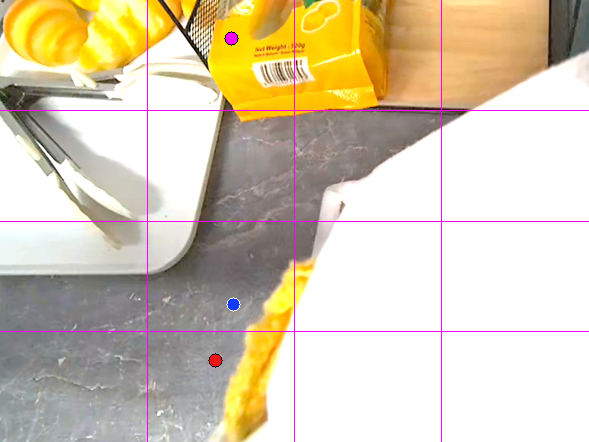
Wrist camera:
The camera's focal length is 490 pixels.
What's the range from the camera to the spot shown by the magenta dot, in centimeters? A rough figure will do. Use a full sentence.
The spot shown by the magenta dot appears at a camera distance of 42 cm.
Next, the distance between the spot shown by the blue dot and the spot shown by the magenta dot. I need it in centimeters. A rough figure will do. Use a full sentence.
The straight-line distance between the spot shown by the blue dot and the spot shown by the magenta dot is 20 cm.
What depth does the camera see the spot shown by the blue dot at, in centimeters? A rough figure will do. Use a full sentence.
From the viewpoint of this photo, the spot shown by the blue dot is 42 cm away.
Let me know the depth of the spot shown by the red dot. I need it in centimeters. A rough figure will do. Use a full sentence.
The distance from the camera to the spot shown by the red dot is 41 cm.
